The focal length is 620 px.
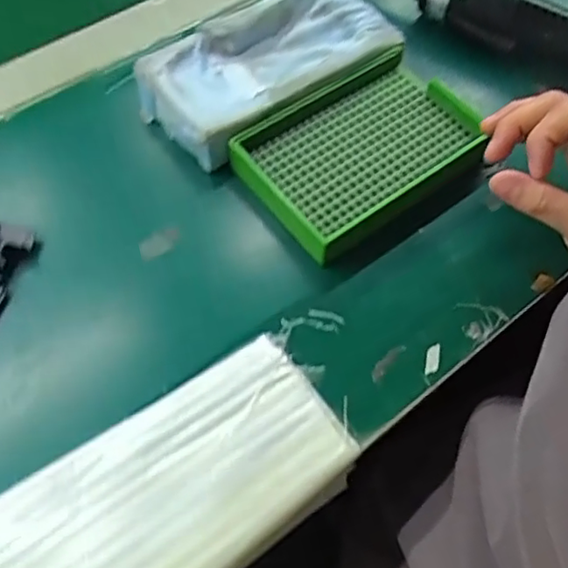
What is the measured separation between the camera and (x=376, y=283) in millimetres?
353

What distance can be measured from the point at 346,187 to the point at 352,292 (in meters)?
0.063

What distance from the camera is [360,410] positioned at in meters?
0.317

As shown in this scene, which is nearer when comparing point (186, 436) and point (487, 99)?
point (186, 436)

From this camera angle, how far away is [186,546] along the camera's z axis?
0.280 metres

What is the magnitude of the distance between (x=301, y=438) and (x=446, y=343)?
0.095 metres

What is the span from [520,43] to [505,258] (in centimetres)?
15.6

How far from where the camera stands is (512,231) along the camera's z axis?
373 mm

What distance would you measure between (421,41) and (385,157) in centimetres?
10.9

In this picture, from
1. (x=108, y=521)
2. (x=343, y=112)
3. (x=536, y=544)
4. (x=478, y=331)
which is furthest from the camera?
(x=343, y=112)

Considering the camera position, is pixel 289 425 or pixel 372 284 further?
pixel 372 284

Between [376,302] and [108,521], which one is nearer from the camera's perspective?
[108,521]

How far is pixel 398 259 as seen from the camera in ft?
1.185

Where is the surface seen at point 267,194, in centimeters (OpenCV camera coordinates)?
(-1.0, -5.2, 36.7)

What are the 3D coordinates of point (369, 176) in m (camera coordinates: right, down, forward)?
(0.051, -0.064, 0.369)

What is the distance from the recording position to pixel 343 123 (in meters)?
0.389

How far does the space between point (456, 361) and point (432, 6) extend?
0.838ft

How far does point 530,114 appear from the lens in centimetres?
33.2

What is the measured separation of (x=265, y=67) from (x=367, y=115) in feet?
0.236

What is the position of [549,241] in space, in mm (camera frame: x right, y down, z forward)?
(157, -25, 367)

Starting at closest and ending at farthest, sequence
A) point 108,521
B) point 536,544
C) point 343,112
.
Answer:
point 536,544 < point 108,521 < point 343,112

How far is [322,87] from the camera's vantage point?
15.17 inches

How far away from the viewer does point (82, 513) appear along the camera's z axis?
286 mm
